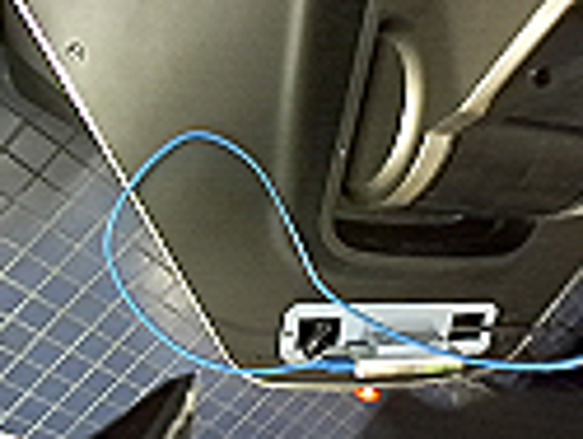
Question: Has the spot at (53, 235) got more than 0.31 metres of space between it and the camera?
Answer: Yes

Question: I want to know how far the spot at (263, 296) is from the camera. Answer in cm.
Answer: Estimated at 33.6 centimetres.

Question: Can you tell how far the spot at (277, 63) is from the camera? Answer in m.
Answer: Roughly 0.296 metres.

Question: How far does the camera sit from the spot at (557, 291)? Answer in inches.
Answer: The depth is 17.4 inches.

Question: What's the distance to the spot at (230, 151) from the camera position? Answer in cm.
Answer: Estimated at 29.7 centimetres.

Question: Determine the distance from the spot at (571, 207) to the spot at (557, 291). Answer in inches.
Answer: The distance is about 6.7 inches.

